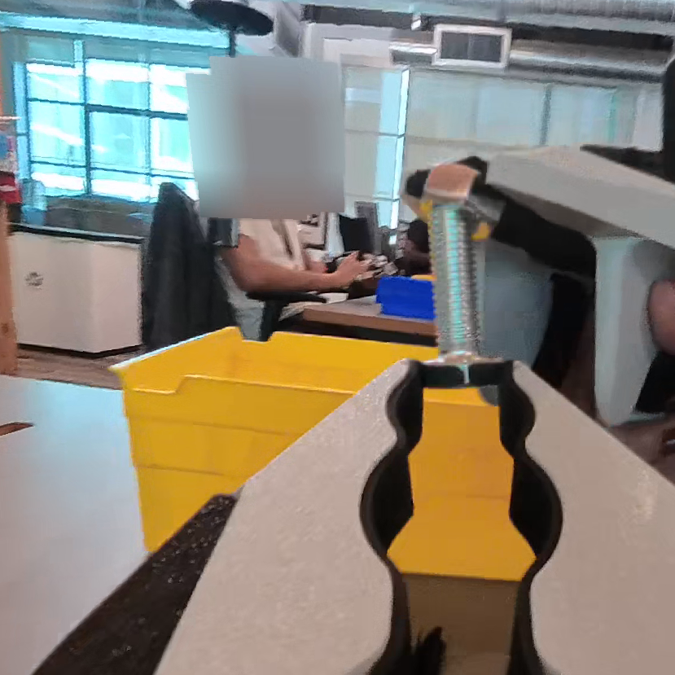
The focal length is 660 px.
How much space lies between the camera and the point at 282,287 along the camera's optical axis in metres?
2.101

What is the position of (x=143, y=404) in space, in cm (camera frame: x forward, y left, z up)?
(34.1, 9.0, -3.7)

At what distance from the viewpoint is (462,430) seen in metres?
0.321

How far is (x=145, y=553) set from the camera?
1.221ft

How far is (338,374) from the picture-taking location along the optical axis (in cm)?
53.9

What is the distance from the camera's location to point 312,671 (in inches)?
2.63

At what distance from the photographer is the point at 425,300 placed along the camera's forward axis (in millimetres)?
1874

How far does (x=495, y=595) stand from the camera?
1.085ft

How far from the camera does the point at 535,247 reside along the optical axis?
185mm

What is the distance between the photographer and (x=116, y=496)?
45.5cm
